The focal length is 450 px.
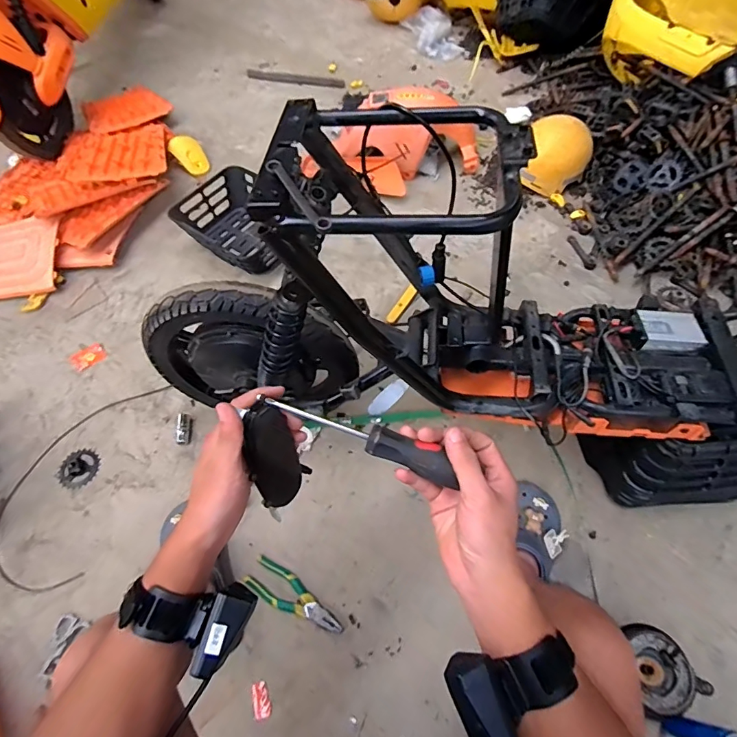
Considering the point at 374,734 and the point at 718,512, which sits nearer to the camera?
the point at 374,734

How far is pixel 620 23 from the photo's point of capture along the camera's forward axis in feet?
4.110

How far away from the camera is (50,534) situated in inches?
36.23

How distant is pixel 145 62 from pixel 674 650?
2.494 metres

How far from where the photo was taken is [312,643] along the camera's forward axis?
790mm

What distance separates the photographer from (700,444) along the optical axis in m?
0.725

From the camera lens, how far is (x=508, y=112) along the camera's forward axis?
155.8cm

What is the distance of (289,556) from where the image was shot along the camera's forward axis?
34.12 inches

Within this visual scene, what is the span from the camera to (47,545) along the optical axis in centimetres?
90.8

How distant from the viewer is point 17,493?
97.1 centimetres

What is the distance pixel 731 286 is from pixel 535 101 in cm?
93.2

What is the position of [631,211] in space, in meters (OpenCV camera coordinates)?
(0.705, -0.422, 1.204)

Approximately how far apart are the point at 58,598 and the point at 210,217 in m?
1.005

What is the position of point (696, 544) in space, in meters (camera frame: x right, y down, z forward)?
(0.617, 0.330, 0.844)

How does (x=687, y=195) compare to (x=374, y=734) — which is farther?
(x=687, y=195)

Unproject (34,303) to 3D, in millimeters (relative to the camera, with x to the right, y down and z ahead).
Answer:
(-905, -176, 1218)

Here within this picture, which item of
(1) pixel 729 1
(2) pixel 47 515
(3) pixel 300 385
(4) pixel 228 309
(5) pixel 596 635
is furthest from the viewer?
(1) pixel 729 1

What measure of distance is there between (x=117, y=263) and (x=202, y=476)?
1157 millimetres

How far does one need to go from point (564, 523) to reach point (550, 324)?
0.394 meters

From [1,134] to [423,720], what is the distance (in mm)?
1833

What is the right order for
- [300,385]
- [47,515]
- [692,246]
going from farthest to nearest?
1. [692,246]
2. [47,515]
3. [300,385]

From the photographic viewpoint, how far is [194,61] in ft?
6.084

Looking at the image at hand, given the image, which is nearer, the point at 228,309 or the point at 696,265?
the point at 228,309
